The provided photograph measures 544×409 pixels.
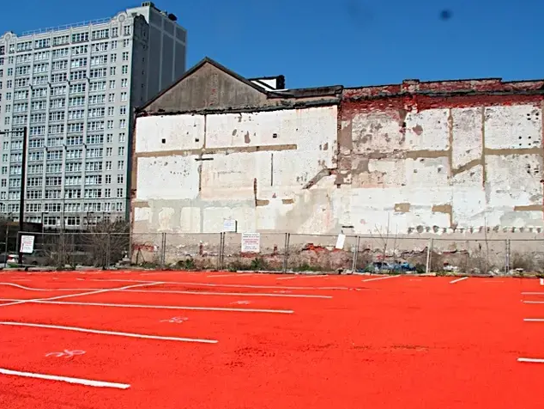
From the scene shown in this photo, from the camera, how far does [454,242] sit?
28060mm

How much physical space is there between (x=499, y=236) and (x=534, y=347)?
21057 mm

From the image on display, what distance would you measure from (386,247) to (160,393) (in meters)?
24.0

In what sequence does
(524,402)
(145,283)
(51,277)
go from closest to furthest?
1. (524,402)
2. (145,283)
3. (51,277)

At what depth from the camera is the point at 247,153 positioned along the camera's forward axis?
3204 cm

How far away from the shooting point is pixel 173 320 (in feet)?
34.8

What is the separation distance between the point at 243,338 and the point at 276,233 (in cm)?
2206

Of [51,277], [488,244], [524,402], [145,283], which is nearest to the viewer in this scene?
[524,402]

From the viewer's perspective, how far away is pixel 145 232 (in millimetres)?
33529

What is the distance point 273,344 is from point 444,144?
2269 centimetres

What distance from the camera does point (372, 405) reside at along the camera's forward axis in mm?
5478

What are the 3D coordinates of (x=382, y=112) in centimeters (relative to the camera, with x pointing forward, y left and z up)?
(2985, -562, 471)

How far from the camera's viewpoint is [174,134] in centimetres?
3366

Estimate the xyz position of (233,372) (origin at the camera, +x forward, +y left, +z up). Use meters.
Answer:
(6.75, 0.44, -1.94)

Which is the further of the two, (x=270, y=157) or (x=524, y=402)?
(x=270, y=157)

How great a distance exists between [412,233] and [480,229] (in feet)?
10.3

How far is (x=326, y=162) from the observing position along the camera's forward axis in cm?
3043

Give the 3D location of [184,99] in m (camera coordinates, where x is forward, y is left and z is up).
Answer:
(33.79, 5.03, 6.07)

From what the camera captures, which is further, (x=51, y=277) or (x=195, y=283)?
(x=51, y=277)

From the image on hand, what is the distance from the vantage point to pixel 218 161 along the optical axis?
32503 mm

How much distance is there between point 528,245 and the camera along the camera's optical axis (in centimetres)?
2695

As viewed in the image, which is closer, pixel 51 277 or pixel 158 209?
pixel 51 277

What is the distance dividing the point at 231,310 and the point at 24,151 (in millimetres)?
26834
